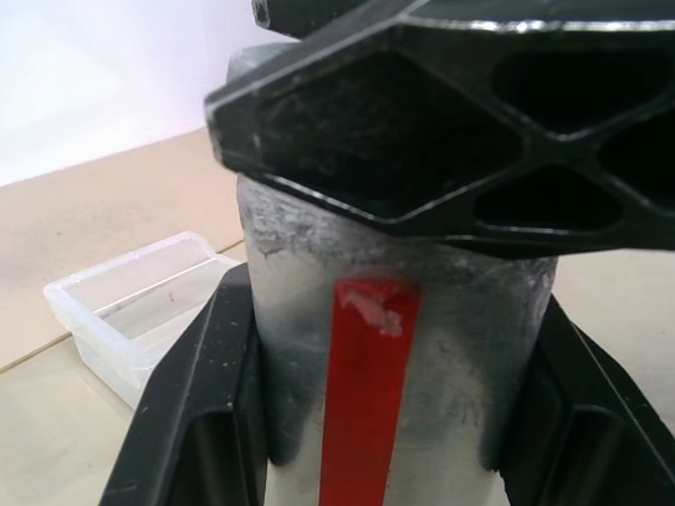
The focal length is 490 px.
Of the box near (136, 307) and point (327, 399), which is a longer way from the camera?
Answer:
The box near (136, 307)
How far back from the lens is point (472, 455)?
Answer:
Approx. 2.8 inches
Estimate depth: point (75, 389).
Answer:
Approx. 9.4 inches
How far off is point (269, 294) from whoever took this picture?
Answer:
Approx. 2.5 inches
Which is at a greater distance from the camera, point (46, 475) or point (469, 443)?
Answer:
Point (46, 475)
